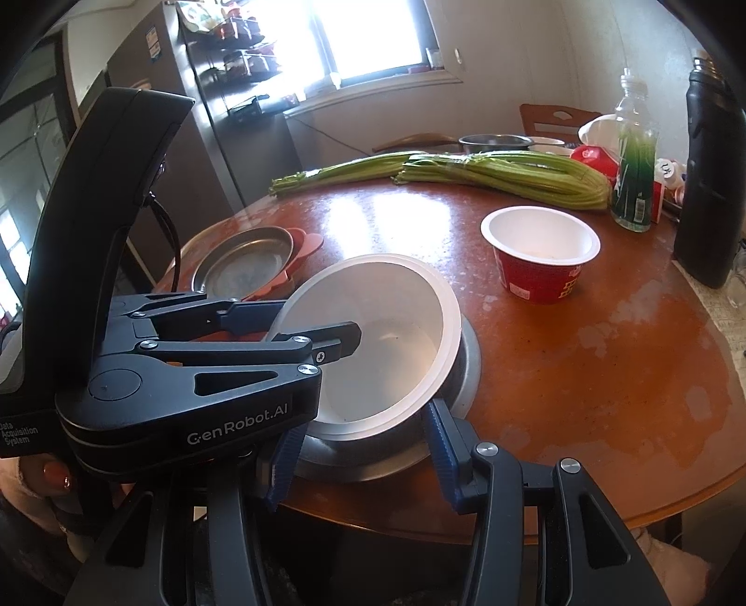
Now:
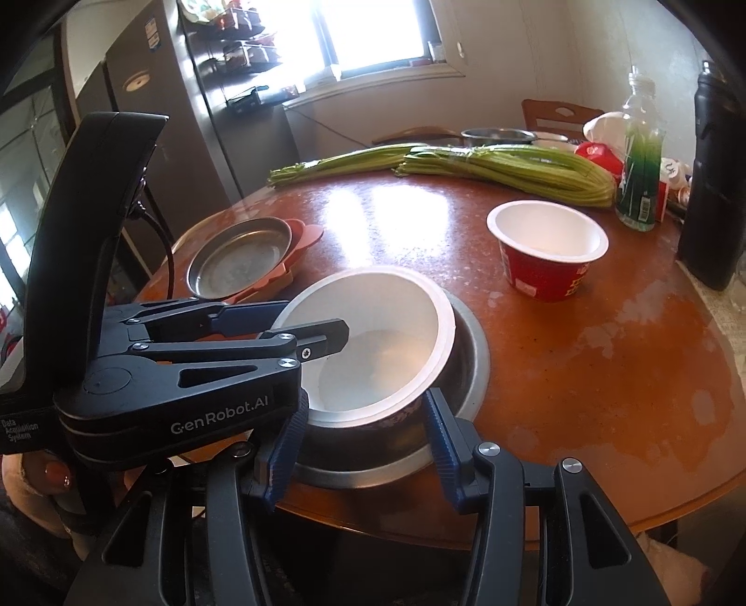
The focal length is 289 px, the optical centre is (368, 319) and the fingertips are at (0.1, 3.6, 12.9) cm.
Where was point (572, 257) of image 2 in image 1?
[564, 260]
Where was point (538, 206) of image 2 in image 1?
[531, 212]
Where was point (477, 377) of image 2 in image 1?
[468, 378]
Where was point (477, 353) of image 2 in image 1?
[469, 355]
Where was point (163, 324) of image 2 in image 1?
[171, 320]
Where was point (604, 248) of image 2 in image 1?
[596, 250]
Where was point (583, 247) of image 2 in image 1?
[575, 250]
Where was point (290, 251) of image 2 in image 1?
[292, 259]
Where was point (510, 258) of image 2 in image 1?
[504, 263]
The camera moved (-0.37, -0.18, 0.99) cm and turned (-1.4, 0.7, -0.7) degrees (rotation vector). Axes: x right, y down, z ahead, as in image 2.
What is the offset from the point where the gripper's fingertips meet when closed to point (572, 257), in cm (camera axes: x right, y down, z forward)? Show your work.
In image 1: (564, 260)
Lens distortion: too large to triangulate
Depth ≈ 16.1 cm
Right of the camera ≈ 14.2 cm
Down from the camera ≈ -4.3 cm
Offset = (right, down, depth) - fingertips = (14.2, -4.3, 16.1) - (0.1, 3.6, 12.9) = (14.1, -7.9, 3.2) cm
If I closed now, would that point be between the fingertips? no
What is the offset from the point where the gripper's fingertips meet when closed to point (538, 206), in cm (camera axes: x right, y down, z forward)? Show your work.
In image 1: (531, 212)
Lens distortion: too large to triangulate
Depth ≈ 22.7 cm
Right of the camera ≈ 16.3 cm
Down from the camera ≈ -10.8 cm
Offset = (right, down, depth) - fingertips = (16.3, -10.8, 22.7) - (0.1, 3.6, 12.9) = (16.2, -14.4, 9.8) cm
If I closed now, would that point be between the fingertips? no
